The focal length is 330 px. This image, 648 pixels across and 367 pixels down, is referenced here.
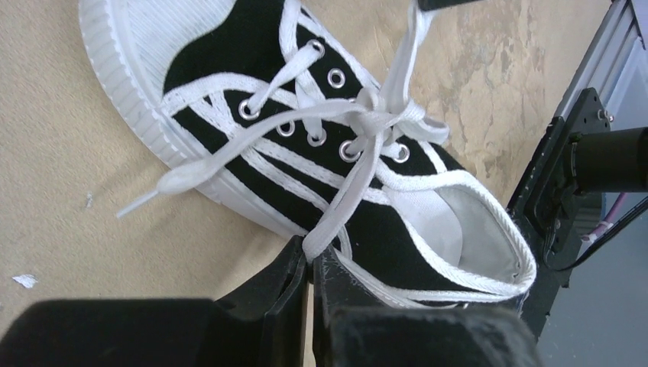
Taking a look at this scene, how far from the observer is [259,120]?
13.3 centimetres

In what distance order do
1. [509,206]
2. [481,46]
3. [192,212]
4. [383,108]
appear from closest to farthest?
[383,108]
[192,212]
[481,46]
[509,206]

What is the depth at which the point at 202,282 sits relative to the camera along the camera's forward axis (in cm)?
16.3

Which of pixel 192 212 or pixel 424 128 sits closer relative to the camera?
pixel 424 128

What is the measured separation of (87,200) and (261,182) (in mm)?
76

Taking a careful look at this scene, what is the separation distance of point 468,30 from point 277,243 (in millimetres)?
241

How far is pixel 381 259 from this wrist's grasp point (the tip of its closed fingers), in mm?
33

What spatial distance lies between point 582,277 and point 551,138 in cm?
16.7

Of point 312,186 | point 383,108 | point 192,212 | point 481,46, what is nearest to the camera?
point 383,108

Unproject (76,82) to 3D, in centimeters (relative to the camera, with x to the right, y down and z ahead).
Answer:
(-10.7, -4.4, 13.7)

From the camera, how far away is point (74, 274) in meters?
0.136

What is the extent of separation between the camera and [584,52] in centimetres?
40.1

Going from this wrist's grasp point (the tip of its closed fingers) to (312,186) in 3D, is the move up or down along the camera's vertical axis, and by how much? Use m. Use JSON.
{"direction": "up", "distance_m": 0.025}

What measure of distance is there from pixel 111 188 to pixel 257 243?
0.074 metres

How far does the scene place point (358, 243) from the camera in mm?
148

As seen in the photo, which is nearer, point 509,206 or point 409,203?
point 409,203

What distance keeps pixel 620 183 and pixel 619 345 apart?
0.846 feet

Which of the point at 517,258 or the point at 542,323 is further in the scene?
the point at 542,323

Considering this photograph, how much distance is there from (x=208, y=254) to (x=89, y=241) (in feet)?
0.165

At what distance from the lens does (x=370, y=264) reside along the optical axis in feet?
0.506

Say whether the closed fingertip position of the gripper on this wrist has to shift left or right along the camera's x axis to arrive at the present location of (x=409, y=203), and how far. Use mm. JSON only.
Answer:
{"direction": "right", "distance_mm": 45}

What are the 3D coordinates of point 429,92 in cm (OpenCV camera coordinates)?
(7.8, -7.2, 25.2)

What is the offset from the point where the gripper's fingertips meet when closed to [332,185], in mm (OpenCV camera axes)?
(9, -25, -11)

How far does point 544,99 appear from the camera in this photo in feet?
1.136

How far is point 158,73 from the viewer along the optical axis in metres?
0.119

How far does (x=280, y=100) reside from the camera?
0.135 m

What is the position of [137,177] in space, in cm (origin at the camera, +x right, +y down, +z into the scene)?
(-8.7, -0.4, 14.9)
